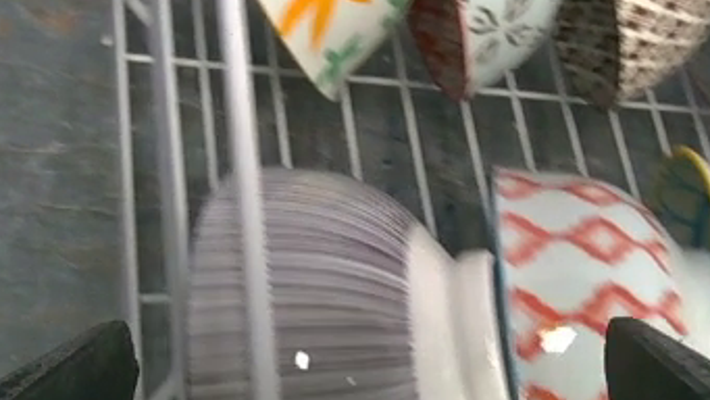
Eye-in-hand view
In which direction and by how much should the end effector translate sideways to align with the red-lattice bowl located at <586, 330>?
5.0 centimetres to the right.

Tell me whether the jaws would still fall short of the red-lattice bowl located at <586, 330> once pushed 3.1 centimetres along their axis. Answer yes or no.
No.

